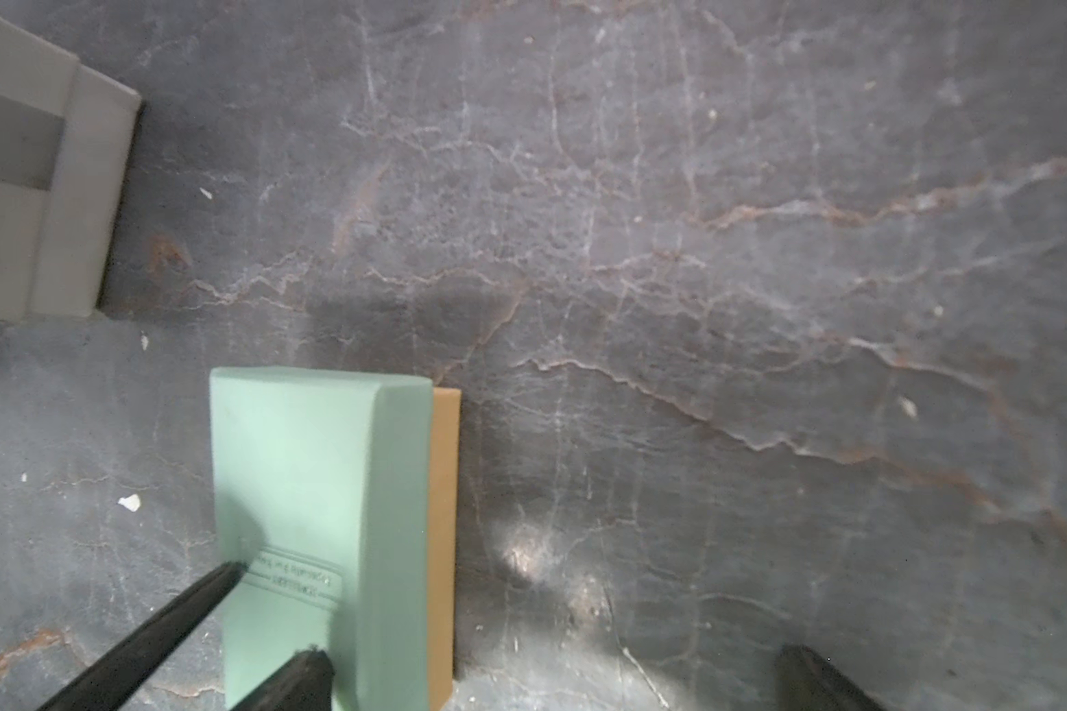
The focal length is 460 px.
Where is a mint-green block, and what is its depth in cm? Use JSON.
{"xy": [320, 438], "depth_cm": 8.8}
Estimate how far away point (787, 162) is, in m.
0.09
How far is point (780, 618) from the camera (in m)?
0.10
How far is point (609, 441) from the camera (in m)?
0.10
